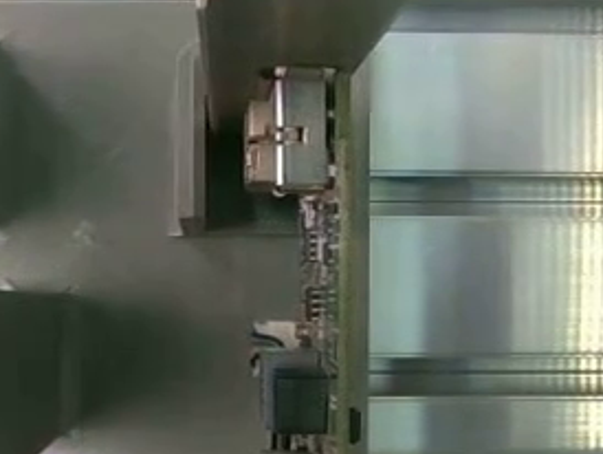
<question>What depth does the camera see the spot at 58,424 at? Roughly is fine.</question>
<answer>0.17 meters</answer>
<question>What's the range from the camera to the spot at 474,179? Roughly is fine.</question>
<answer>0.20 meters</answer>
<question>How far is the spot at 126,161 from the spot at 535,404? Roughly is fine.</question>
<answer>0.10 meters</answer>
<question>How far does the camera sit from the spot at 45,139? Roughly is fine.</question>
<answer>0.18 meters</answer>
